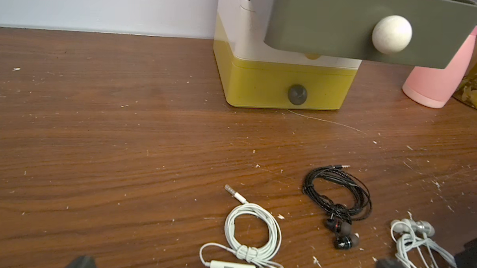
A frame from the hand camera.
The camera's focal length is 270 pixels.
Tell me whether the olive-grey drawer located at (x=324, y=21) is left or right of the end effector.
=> right
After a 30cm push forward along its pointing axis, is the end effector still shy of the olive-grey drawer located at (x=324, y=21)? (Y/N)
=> N
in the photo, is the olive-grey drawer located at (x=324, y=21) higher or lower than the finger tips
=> higher
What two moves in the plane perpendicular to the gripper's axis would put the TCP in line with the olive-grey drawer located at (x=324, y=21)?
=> 6.9cm to the right, 5.2cm up
